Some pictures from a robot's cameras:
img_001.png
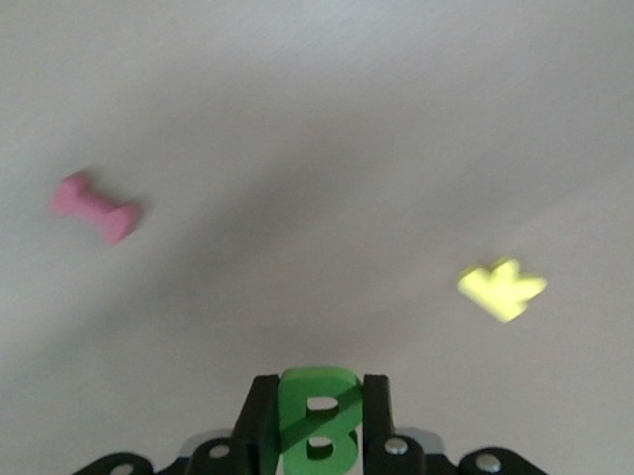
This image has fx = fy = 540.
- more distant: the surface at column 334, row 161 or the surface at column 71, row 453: the surface at column 71, row 453
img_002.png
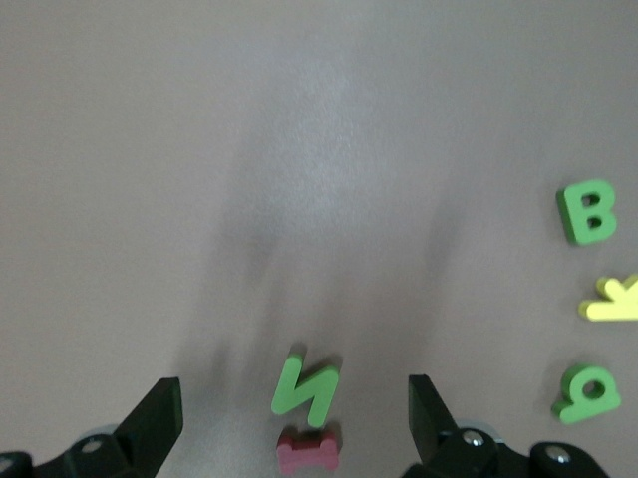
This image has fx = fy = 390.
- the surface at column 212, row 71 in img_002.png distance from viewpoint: 0.205 m
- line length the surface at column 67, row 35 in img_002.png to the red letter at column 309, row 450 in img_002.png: 0.255 m
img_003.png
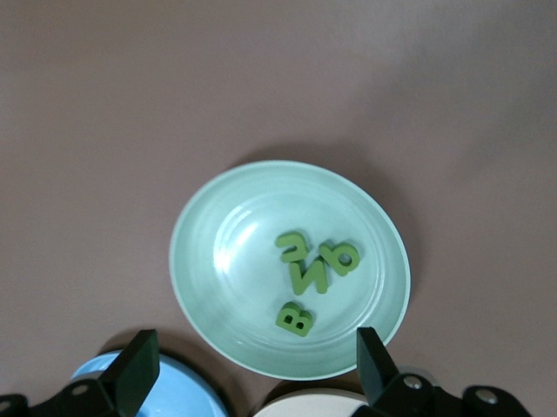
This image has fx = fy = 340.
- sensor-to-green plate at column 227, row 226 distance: 0.285 m
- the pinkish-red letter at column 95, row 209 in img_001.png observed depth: 0.229 m
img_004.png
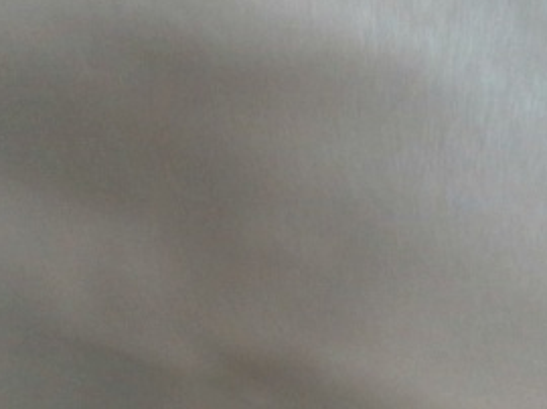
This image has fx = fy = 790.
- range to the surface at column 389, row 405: 0.208 m
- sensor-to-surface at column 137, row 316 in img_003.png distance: 0.352 m
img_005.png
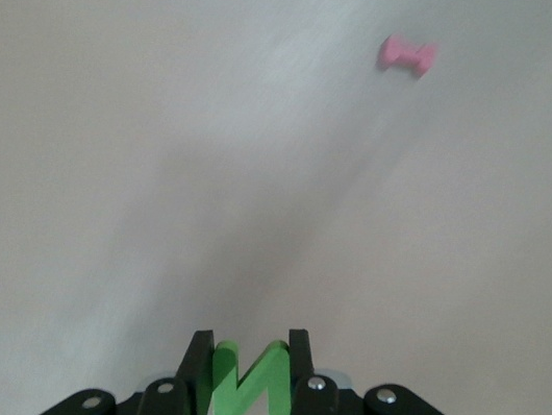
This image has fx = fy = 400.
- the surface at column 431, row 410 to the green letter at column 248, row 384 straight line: 0.069 m
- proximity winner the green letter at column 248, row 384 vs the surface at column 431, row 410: the surface at column 431, row 410
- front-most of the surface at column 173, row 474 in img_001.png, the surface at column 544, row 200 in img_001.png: the surface at column 173, row 474 in img_001.png
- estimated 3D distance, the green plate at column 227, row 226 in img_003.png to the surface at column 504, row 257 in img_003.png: 0.223 m
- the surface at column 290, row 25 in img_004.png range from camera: 0.191 m
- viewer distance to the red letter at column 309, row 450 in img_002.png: 0.200 m
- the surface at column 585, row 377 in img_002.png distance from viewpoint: 0.194 m
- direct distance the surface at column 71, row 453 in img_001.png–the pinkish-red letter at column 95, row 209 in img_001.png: 0.126 m
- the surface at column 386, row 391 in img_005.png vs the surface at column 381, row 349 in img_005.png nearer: the surface at column 386, row 391 in img_005.png
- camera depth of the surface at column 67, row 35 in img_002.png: 0.205 m
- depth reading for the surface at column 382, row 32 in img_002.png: 0.201 m
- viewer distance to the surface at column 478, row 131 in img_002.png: 0.204 m
